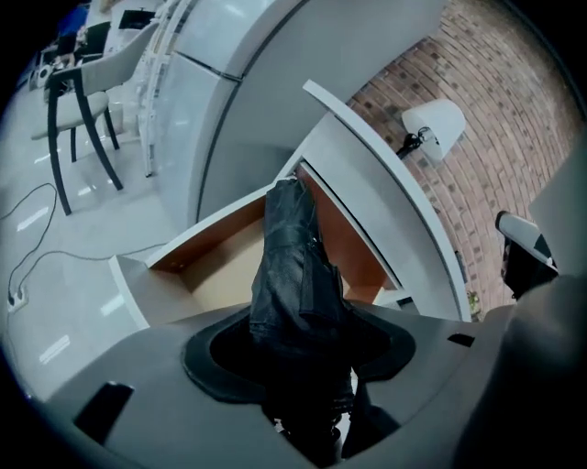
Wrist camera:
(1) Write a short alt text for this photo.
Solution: A robot's wrist camera looks down at a dark gripper in front of an open drawer, with a chair and a brick-patterned surface nearby.
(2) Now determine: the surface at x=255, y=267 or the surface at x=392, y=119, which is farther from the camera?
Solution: surface at x=392, y=119
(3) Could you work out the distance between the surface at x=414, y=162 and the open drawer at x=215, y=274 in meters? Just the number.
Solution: 0.818
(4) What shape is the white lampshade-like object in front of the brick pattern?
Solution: Like a cone with its tip cut off
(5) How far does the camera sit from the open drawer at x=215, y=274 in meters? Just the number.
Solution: 0.238
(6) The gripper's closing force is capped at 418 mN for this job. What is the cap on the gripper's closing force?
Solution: 418 mN
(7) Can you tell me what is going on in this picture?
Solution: A dark gripper or arm reaches toward an open, empty-looking drawer in a white cabinet, in a room with a shiny pale floor, a chair and a brick-patterned surface.
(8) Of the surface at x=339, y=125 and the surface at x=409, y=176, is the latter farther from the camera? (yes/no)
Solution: no
